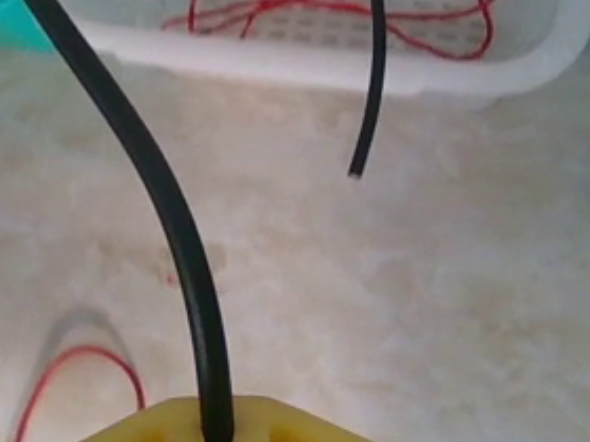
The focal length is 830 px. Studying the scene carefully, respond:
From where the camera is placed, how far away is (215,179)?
0.461 m

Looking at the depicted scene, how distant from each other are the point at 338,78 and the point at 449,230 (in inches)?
4.60

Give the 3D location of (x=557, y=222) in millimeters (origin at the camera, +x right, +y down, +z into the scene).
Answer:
(125, -1, 418)

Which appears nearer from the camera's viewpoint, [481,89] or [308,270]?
[481,89]

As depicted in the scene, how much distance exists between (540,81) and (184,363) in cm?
22.4

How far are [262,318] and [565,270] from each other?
0.148m

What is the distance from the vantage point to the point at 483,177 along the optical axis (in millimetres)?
432

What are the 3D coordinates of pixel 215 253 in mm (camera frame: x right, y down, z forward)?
(-43, 17, 448)

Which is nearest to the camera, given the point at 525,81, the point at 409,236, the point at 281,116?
the point at 525,81

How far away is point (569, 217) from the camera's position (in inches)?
16.44

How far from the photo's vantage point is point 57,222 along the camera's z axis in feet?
1.554

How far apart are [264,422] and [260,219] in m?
0.364

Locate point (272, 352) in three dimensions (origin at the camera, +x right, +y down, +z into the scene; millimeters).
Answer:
(-12, 65, 425)

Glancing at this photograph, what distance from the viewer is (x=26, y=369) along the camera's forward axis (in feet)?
1.472

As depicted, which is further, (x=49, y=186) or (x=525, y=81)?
(x=49, y=186)

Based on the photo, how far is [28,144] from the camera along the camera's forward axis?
0.495 m

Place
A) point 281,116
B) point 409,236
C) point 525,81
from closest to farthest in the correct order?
1. point 525,81
2. point 409,236
3. point 281,116

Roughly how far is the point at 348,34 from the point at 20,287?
9.26 inches

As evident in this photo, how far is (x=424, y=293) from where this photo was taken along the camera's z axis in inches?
16.54

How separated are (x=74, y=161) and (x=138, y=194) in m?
0.049

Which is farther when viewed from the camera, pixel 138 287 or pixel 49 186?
pixel 49 186

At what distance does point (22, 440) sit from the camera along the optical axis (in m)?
0.437

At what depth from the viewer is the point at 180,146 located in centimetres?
47.3
